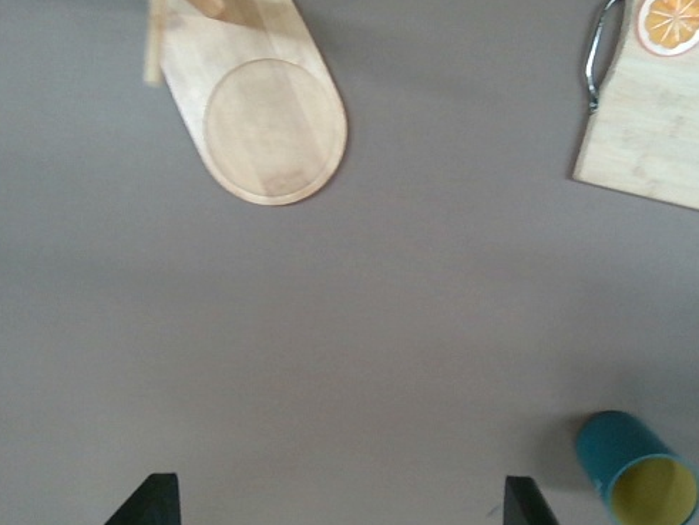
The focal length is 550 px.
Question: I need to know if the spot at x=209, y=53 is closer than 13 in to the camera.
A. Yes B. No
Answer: B

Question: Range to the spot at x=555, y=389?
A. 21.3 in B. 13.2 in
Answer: A

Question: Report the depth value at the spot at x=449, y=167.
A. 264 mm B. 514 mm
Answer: B

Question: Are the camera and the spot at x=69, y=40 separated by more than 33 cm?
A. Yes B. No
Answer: A

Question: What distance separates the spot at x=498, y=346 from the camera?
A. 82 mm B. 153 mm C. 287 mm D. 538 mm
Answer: D

